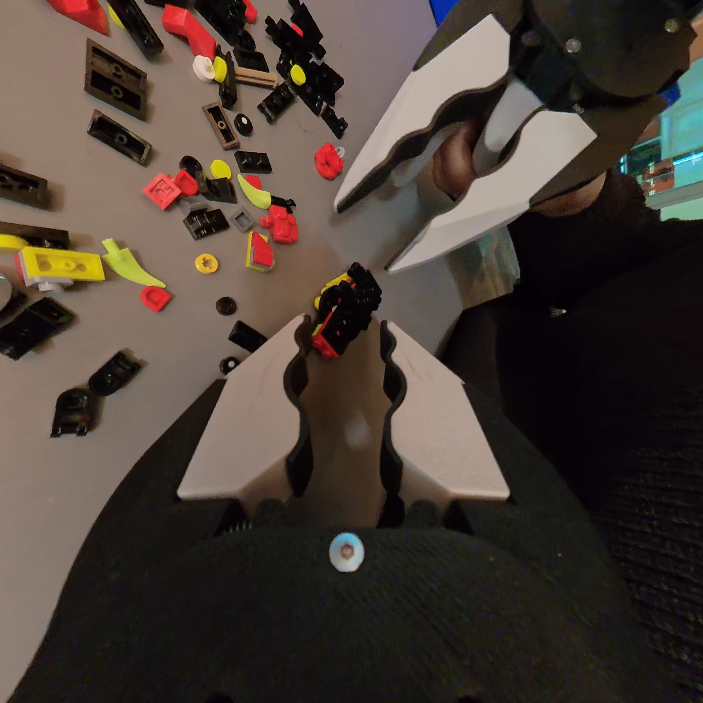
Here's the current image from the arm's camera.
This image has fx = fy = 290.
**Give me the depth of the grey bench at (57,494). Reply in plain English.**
About 87 millimeters from the camera.

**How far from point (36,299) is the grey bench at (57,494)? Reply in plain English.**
About 58 millimeters, straight-line.

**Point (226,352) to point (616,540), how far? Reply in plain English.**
They're about 194 millimeters apart.

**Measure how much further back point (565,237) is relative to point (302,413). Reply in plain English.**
My estimate is 196 millimeters.

